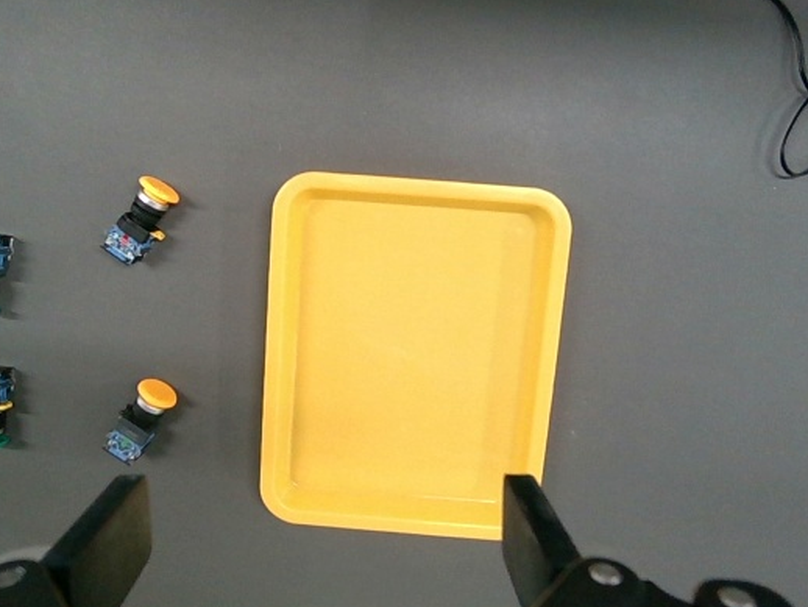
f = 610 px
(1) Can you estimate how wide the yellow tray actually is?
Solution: 10.4 inches
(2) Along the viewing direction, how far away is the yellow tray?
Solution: 22.5 inches
